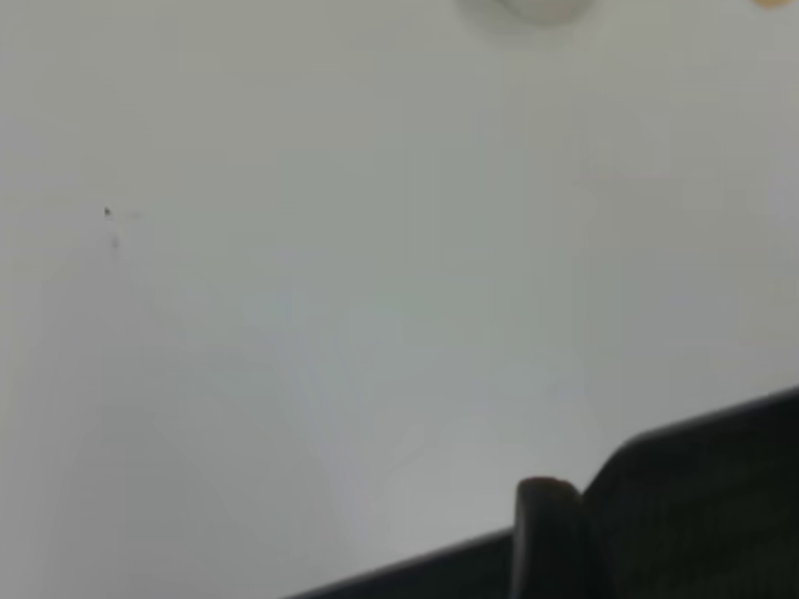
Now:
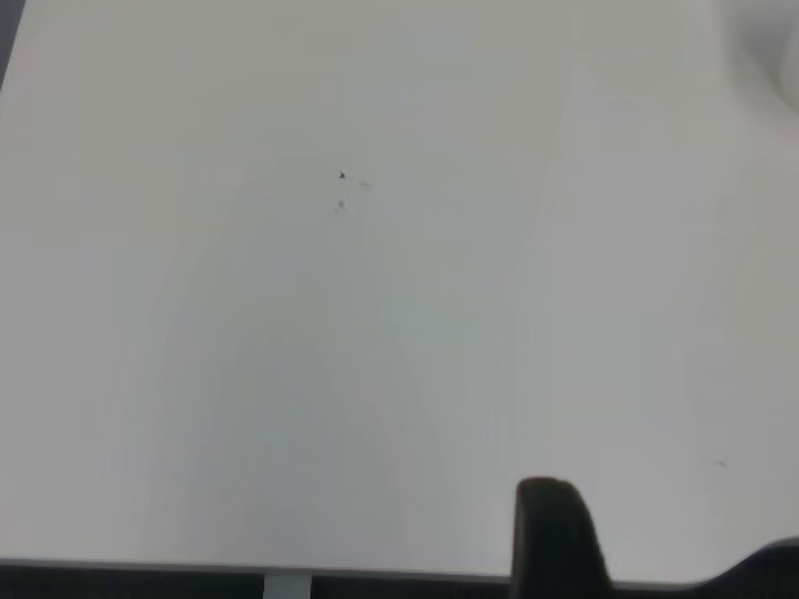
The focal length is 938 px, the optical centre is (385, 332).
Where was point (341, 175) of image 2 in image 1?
[106, 212]
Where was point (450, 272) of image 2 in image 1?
[249, 277]
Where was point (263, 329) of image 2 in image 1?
[73, 396]
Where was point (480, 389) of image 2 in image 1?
[313, 385]
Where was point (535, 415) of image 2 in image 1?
[374, 393]
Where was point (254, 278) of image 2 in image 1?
[46, 346]
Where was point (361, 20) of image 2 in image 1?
[76, 41]
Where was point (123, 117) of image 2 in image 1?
out of view
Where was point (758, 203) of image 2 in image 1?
[520, 121]
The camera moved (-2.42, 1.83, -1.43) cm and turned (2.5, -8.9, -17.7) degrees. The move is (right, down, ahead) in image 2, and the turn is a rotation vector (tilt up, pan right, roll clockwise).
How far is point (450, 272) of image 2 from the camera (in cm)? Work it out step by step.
In image 1: (249, 277)
Lens distortion: small
Without the rotation = (249, 277) rotated by (-2.5, 8.9, 17.7) degrees = (410, 302)
Disparity in x = 410 - 450 = -40 px
Pixels from centre = 410 - 385 = 25 px
Depth = (focal length * move right - pixels from centre * move ahead) / disparity = (938 * (-2.42) - 25 * (-1.43)) / (-40) = (-2269.96 - (-35.75)) / (-40) = -2234.21 / (-40) = 55.9 cm
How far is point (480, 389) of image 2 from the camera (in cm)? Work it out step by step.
In image 1: (313, 385)
Lens distortion: small
Without the rotation = (313, 385) rotated by (-2.5, 8.9, 17.7) degrees = (438, 423)
Disparity in x = 438 - 480 = -42 px
Pixels from centre = 438 - 385 = 53 px
Depth = (focal length * move right - pixels from centre * move ahead) / disparity = (938 * (-2.42) - 53 * (-1.43)) / (-42) = (-2269.96 - (-75.79)) / (-42) = -2194.17 / (-42) = 52.2 cm
